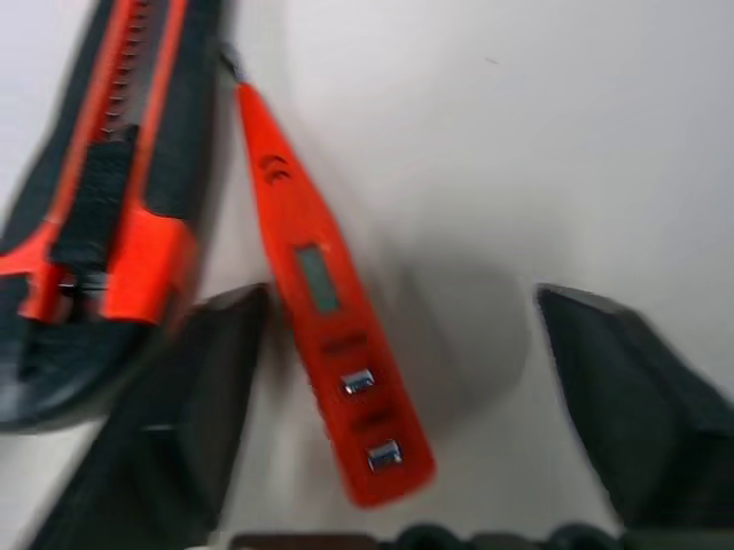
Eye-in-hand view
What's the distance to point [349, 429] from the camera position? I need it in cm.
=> 8.6
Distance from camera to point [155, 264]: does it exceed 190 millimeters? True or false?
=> false
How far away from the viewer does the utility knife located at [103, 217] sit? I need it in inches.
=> 3.5
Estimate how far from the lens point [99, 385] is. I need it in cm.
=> 8.1
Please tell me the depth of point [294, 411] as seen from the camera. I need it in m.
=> 0.096
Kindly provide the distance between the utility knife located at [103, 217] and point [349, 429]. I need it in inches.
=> 2.5
